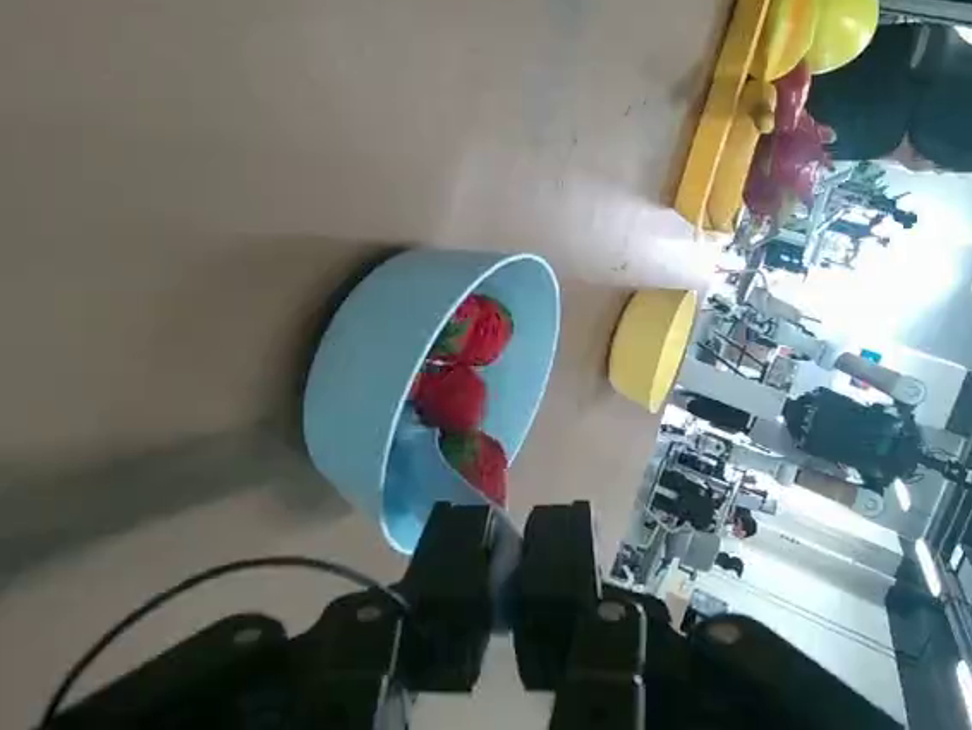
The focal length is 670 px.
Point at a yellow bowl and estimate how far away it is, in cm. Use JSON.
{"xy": [658, 318], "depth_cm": 56.0}
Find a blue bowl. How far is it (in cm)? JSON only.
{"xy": [371, 352], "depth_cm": 20.3}
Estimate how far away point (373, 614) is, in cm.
10.2
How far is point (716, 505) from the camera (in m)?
6.038
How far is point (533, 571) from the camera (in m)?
0.120
